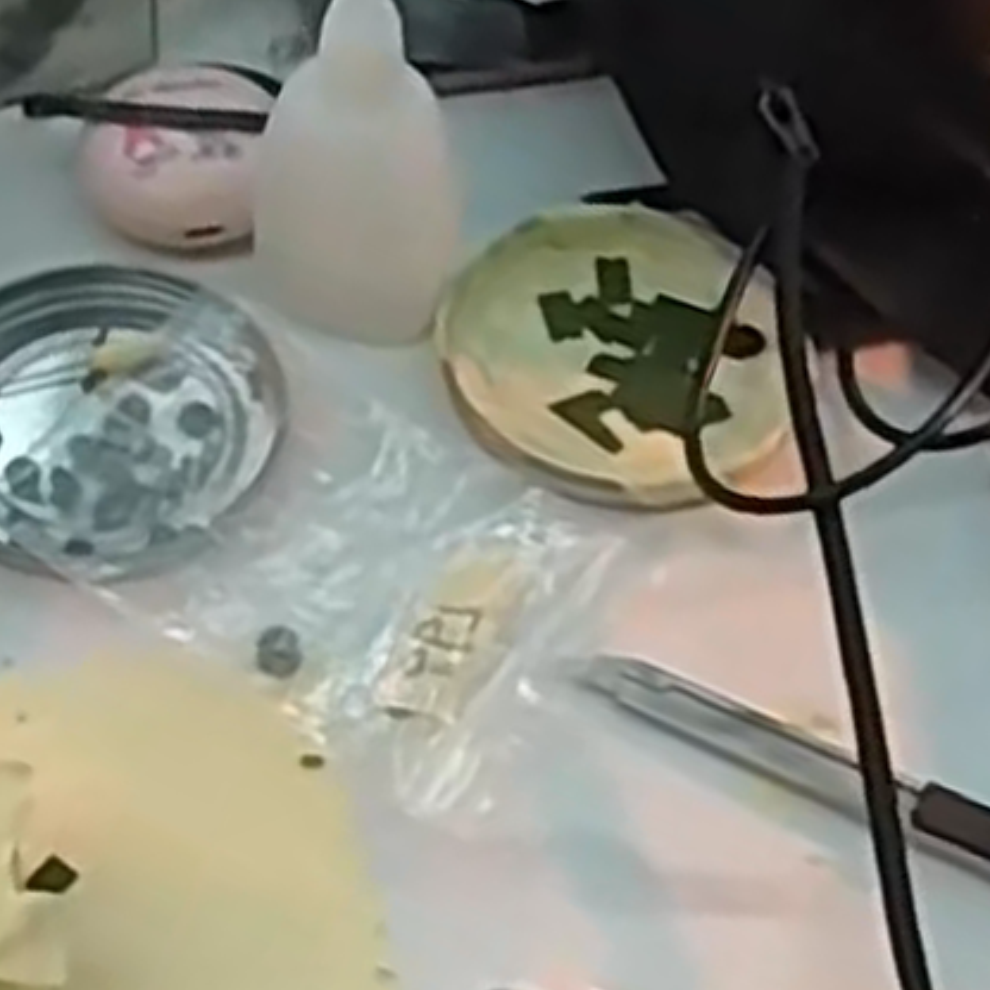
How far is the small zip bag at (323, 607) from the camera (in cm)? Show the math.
Endpoints: (105, 575), (465, 813)
Physical size ≈ 8.7 cm
Size in pixels = √((465 − 105)² + (813 − 575)²) = 432 px
Focal length ≈ 1820 px
Distance = focal length × physical size / size in pixels = 1820 × 8.7 / 432 = 36.7 cm
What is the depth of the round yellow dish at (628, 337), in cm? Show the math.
Endpoints: (439, 358), (778, 358)
Physical size ≈ 7.5 cm
Size in pixels = 778 − 439 = 339 px
Distance = focal length × physical size / size in pixels = 1820 × 7.5 / 339 = 40.3 cm
